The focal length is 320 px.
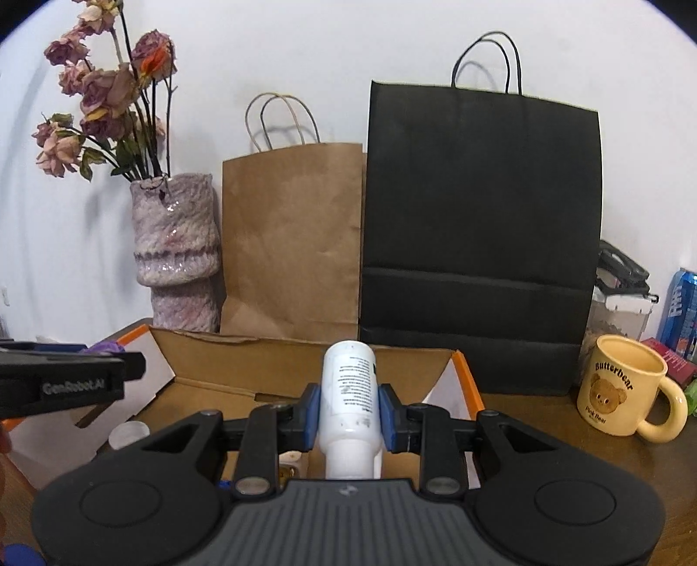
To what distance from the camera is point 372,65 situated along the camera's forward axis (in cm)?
34.4

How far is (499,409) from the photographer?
30.4 cm

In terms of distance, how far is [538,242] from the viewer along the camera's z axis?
280 mm

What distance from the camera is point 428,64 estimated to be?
327mm

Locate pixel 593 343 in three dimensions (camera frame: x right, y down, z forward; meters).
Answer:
(0.280, 0.034, 0.295)

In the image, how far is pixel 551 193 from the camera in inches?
10.27

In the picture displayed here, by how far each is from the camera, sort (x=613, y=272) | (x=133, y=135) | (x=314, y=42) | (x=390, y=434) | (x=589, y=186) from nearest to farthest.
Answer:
1. (x=390, y=434)
2. (x=589, y=186)
3. (x=613, y=272)
4. (x=133, y=135)
5. (x=314, y=42)

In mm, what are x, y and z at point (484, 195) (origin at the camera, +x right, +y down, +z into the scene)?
(131, -116, 282)

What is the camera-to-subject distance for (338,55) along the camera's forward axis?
0.345 meters

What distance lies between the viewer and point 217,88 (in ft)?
1.286

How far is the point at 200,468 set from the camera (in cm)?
6.3

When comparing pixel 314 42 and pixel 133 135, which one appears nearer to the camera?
pixel 133 135

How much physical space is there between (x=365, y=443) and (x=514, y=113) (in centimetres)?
32.6

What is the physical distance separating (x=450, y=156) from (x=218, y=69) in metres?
0.405

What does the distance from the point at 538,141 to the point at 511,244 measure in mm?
113

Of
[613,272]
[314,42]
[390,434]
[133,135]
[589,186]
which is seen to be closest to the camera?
[390,434]

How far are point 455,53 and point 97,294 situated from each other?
2.794 feet

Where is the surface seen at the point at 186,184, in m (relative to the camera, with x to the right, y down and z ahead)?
(-0.213, -0.169, 0.359)

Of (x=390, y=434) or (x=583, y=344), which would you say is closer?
(x=390, y=434)

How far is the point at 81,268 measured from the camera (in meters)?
0.591

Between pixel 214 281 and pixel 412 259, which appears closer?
pixel 412 259

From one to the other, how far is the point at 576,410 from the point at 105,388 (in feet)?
1.348

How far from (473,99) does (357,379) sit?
0.299 metres
